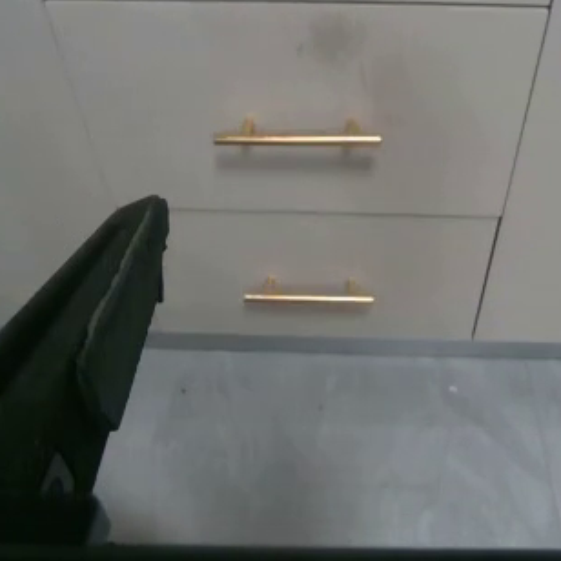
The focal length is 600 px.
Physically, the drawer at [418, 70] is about 39cm in length.
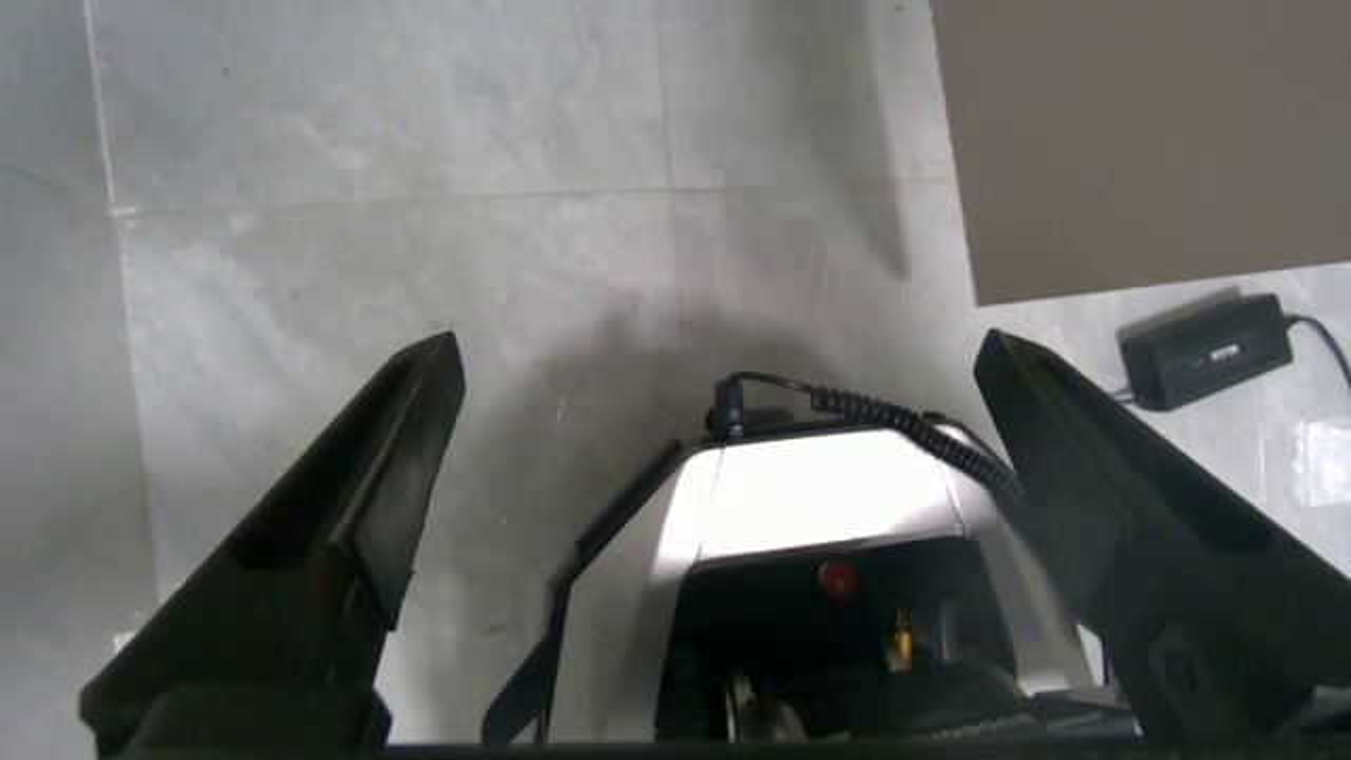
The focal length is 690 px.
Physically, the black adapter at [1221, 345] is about 21cm in length.
